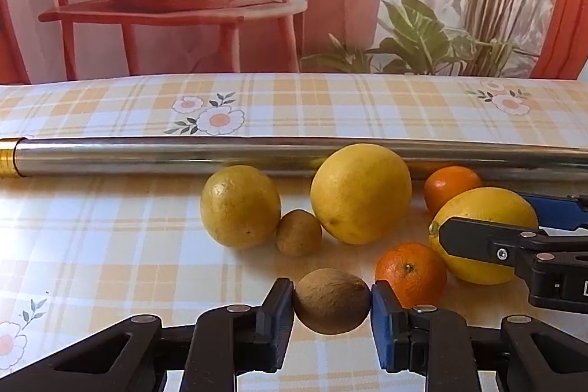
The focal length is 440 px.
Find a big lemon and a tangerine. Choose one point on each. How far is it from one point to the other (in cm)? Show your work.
Big lemon: at (361, 188), depth: about 22.9 cm
Tangerine: at (412, 269), depth: about 21.2 cm
Gap across the image: about 4.7 cm
Depth gap = 22.9 - 21.2 = 1.7 cm
Straight-line distance = sqrt(gap across the image^2 + depth gap^2) = sqrt(4.7^2 + 1.7^2) = 5.0 cm
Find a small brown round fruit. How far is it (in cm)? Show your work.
Pixel: (332, 300)
Opposite edges: (332, 268), (332, 334)
Span in pixels = 334 - 268 = 66 px
Physical span: about 2.1 cm
Depth = focal length * physical span / span in pixels = 440 * 2.1 / 66 = 14.0 cm
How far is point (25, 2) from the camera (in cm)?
56.5
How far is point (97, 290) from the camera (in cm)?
22.0
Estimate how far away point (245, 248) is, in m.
0.251
